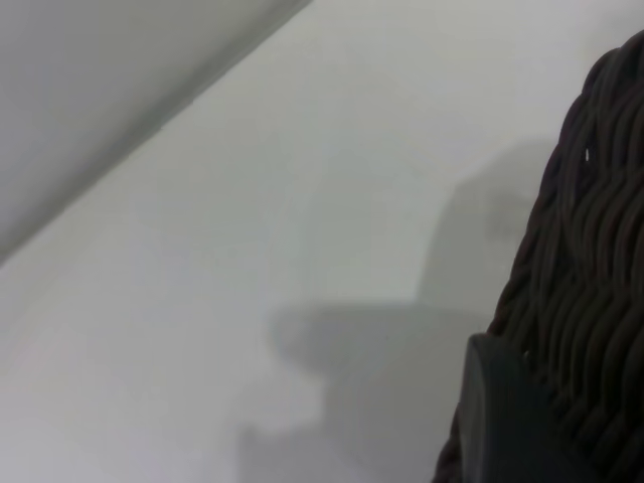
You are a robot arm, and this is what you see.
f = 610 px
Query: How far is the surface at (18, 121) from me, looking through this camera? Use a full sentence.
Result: Looking through the camera, the surface at (18, 121) is about 29.2 cm away.
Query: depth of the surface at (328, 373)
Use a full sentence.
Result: In this image, the depth of the surface at (328, 373) is roughly 24.9 cm.
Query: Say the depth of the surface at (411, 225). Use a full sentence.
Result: The image puts the surface at (411, 225) at a depth of 26.1 cm.
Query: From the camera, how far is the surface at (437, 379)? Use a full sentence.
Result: From the lens, the surface at (437, 379) is about 24.3 cm away.
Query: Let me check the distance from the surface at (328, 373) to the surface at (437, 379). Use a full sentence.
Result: The straight-line distance between the surface at (328, 373) and the surface at (437, 379) is 4.3 cm.
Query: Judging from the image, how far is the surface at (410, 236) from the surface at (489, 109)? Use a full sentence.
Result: The estimated distance from the surface at (489, 109) to the surface at (410, 236) is 6.8 cm.
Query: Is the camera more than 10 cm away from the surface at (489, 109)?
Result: yep
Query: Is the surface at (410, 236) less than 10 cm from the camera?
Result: nope
